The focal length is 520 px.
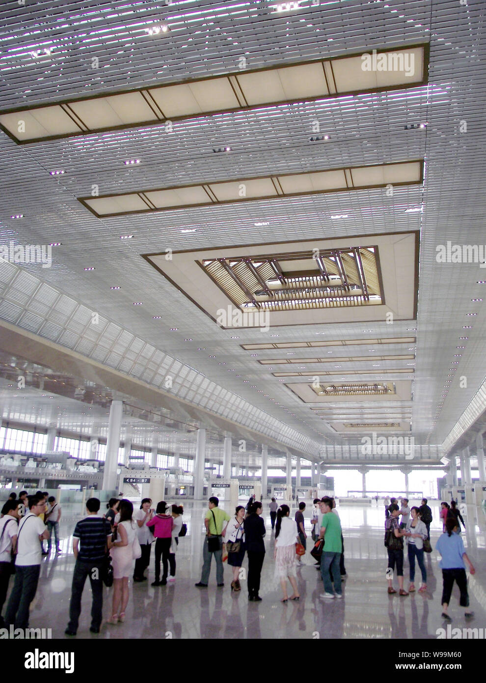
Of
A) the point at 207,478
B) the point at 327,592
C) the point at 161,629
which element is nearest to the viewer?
the point at 161,629

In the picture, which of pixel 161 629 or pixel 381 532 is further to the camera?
pixel 381 532

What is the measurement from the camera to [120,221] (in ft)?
51.3

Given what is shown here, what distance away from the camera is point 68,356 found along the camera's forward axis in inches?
931

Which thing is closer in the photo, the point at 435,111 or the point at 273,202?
the point at 435,111

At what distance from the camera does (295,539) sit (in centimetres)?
946

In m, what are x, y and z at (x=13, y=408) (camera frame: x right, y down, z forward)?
(-20.33, 5.88, 46.25)

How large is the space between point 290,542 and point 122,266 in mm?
12551

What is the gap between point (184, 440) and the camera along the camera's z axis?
69.8 m

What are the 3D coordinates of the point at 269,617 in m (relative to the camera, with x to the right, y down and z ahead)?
(0.40, 4.08, 7.73)

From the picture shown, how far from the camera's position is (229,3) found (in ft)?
26.8

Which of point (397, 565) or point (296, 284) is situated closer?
point (397, 565)

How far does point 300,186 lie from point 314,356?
18.6m

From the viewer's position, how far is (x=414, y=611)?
855cm

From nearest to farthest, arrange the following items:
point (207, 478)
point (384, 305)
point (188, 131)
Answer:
point (188, 131) → point (384, 305) → point (207, 478)

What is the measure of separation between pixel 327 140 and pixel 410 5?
139 inches

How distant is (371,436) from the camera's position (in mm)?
74062

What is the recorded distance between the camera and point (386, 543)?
10.4 meters

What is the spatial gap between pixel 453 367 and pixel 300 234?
1859 cm

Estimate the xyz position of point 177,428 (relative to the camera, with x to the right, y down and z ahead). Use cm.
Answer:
(-589, 783, 4700)

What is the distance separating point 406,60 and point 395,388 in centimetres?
3314

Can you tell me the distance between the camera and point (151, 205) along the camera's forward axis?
48.4ft

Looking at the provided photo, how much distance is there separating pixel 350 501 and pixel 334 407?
29010 millimetres
